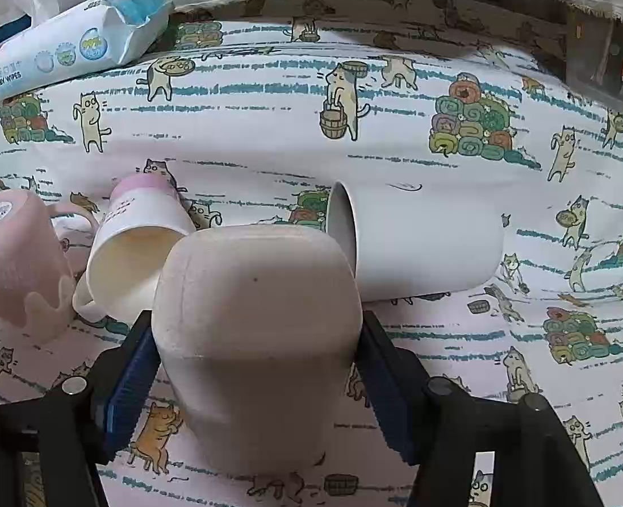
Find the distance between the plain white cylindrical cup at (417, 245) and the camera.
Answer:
~198 mm
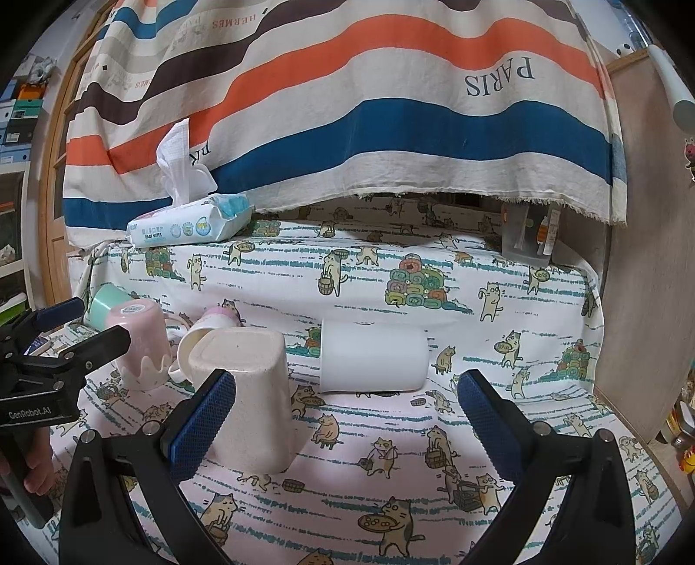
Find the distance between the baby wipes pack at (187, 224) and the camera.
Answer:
~319 mm
